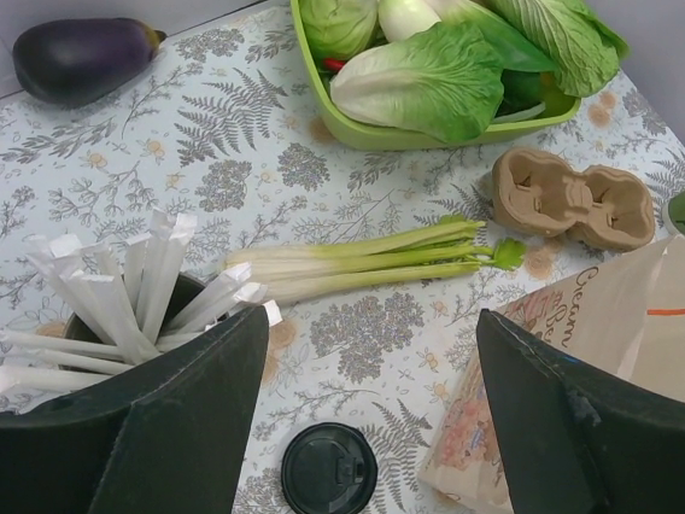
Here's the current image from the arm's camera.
Fingertips to the black lid seen at [328, 463], what's the distance (cm)? 36.1 cm
